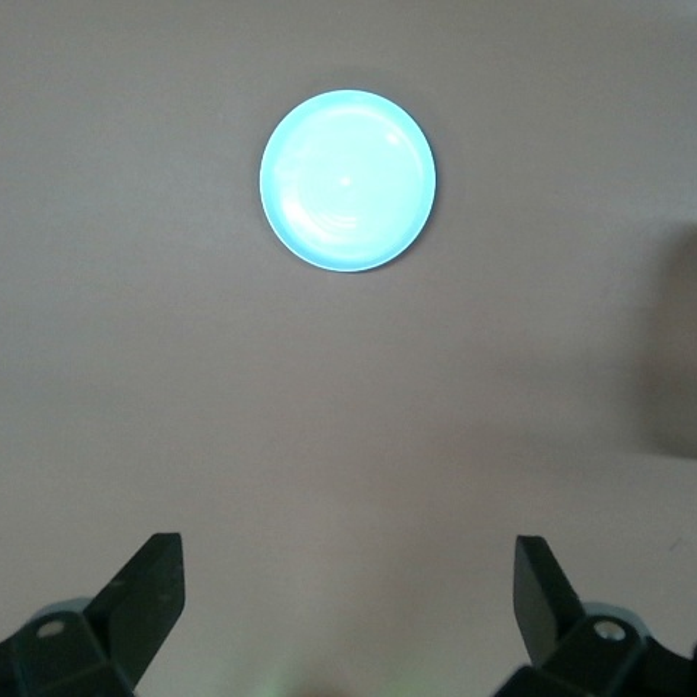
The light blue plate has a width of 186 mm.
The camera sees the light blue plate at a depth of 597 mm.
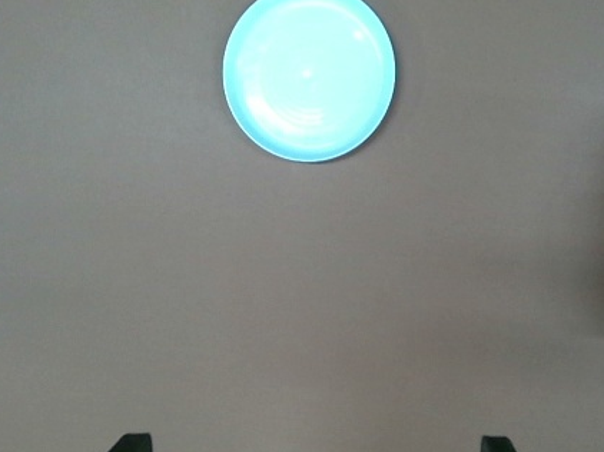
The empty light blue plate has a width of 187 mm.
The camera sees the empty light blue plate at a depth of 598 mm.
